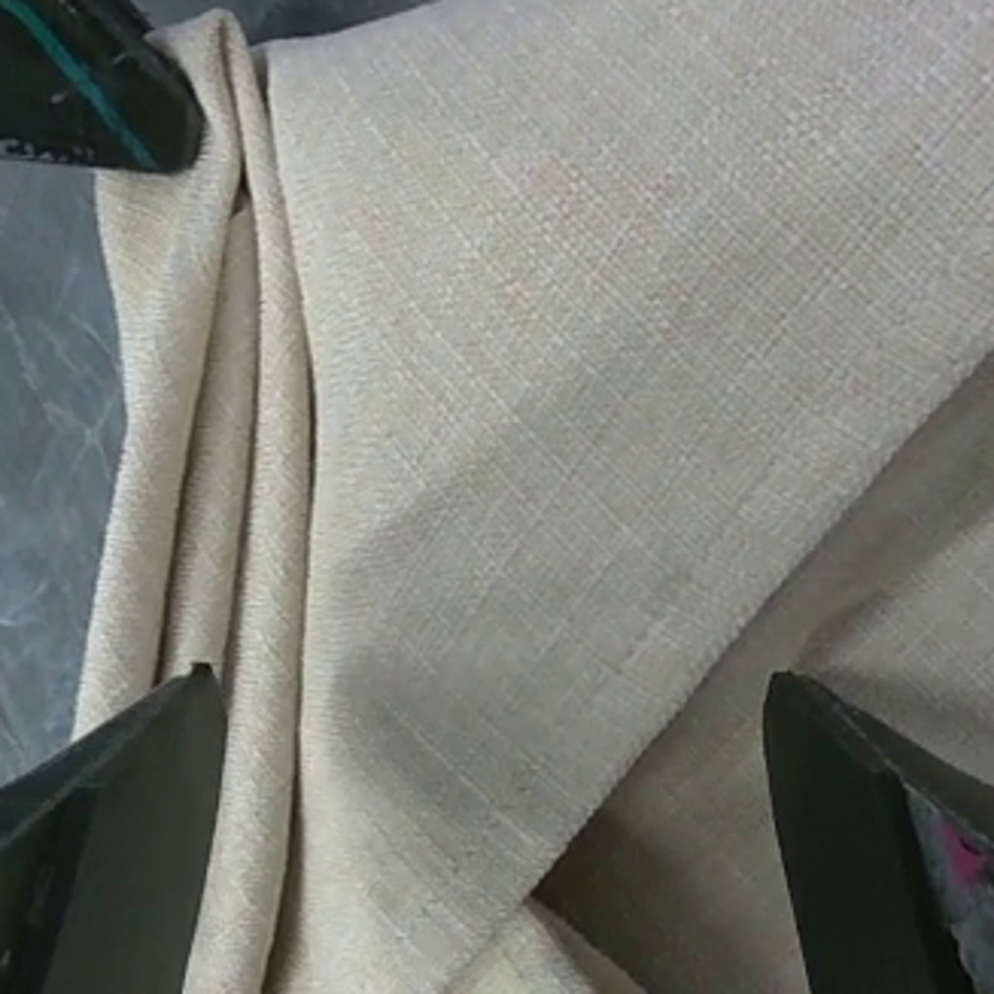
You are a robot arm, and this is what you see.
1. Q: lateral offset of the cloth at pixel column 922, row 284 from the end effector's fingertips. Say it as you would aloud.
Four centimetres to the right.
